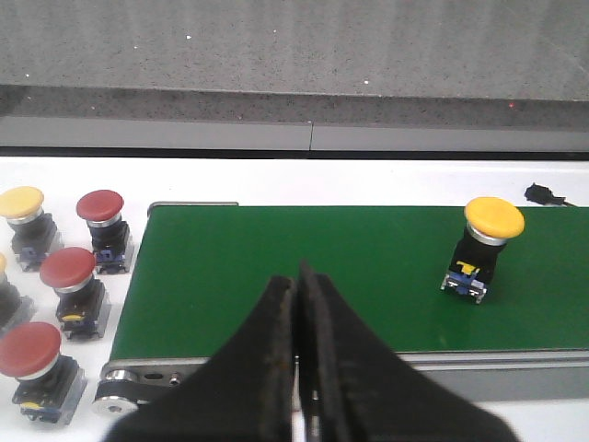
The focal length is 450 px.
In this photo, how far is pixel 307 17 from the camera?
0.703 m

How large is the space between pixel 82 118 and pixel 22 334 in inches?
12.06

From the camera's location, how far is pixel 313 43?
2.061 feet

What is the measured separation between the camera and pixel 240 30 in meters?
0.646

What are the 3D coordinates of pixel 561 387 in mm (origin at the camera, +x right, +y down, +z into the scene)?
(199, 139, 340)

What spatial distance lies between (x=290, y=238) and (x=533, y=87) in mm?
393

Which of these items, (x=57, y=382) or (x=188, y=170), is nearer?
(x=57, y=382)

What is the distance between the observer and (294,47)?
616 mm

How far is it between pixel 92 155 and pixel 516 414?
1.728 ft

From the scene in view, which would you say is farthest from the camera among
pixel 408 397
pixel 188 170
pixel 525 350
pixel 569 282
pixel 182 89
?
pixel 188 170

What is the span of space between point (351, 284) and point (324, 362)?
0.272 metres

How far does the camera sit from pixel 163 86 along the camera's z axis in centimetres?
51.5

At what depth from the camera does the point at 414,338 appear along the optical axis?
0.314m

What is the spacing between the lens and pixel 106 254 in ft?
1.359

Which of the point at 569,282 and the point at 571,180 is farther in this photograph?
the point at 571,180

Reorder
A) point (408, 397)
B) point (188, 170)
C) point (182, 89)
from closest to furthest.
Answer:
point (408, 397)
point (182, 89)
point (188, 170)

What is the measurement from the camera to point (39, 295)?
1.347 feet

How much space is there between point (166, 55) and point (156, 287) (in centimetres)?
34.6

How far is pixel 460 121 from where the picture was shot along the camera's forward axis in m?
0.560

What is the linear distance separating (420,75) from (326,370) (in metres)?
0.549

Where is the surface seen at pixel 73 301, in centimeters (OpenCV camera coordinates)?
(-17.2, 7.8, 35.3)

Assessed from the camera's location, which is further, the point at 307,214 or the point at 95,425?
the point at 307,214

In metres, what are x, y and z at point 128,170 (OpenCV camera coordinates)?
(-0.202, -0.036, 0.547)
